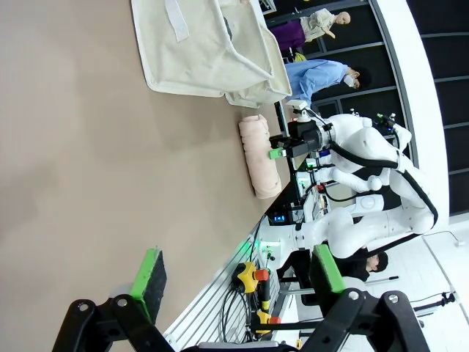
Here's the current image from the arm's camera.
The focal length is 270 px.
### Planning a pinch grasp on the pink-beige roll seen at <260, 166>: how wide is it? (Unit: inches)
Maybe 2.4 inches.

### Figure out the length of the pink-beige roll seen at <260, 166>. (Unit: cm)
Estimated 21.5 centimeters.

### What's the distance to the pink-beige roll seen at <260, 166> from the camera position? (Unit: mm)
665 millimeters or so.

